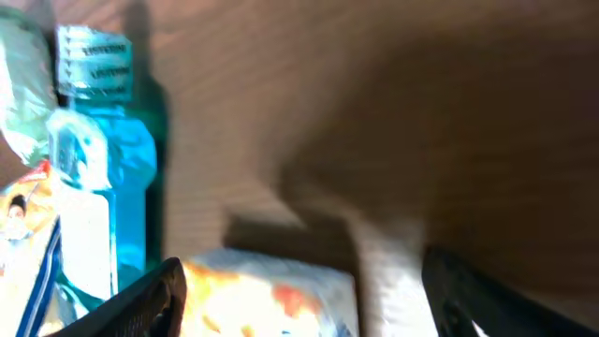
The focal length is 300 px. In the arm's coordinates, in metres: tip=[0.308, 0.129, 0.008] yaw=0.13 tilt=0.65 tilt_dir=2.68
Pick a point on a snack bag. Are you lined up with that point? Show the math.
Snack bag: pixel (260, 295)
Going straight down, the gripper lands at: (313, 266)
Error right in the picture: about -0.014 m
Error up in the picture: about -0.009 m
Picture right, in the arm's axes = (cos(yaw), sin(yaw)) = (cos(0.13), sin(0.13)) = (0.992, 0.130)
Picture up, in the arm's axes = (-sin(yaw), cos(yaw)) = (-0.130, 0.992)
Move = error right * picture right + error up * picture up = -0.014 * (0.992, 0.130) + (-0.009) * (-0.130, 0.992) = (-0.013, -0.011) m
New position = tip + move = (0.308, 0.129) + (-0.013, -0.011) = (0.295, 0.118) m
Distance to move = sqrt((-0.013)^2 + (-0.011)^2) = 0.017 m
Lined up (within 0.02 m)? 0.017 < 0.02, so yes
